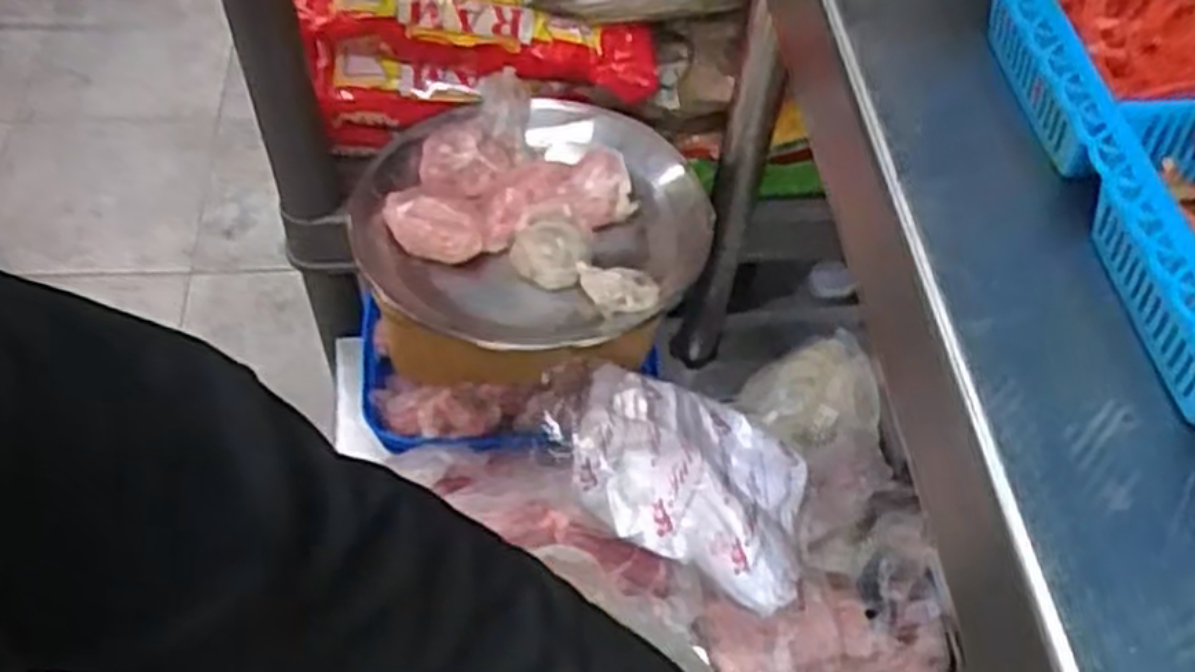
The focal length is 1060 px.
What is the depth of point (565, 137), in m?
0.668
